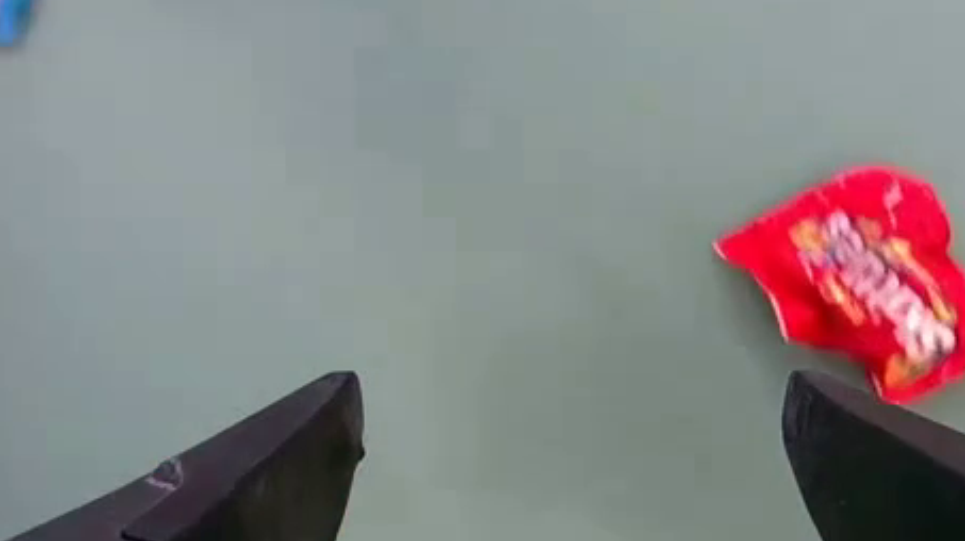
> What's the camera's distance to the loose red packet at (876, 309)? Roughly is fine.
9 inches
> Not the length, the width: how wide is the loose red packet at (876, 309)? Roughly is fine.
2 inches
